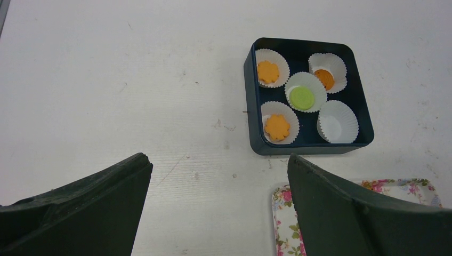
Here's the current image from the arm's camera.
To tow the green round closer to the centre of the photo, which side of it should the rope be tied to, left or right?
Left.
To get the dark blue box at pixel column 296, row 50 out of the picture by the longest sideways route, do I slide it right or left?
Left.
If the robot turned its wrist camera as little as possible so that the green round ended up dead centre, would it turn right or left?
Right.
